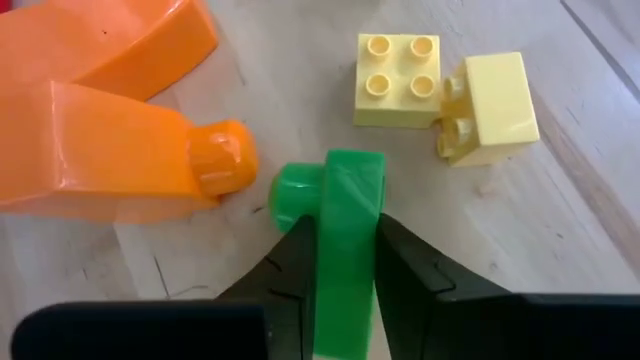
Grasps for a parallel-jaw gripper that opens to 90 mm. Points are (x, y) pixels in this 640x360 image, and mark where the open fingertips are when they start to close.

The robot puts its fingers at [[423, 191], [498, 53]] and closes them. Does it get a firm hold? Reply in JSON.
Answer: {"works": true}

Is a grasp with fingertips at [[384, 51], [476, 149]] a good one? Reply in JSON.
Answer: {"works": false, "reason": "too_narrow"}

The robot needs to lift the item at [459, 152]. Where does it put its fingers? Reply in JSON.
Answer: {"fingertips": [[402, 158], [454, 42]]}

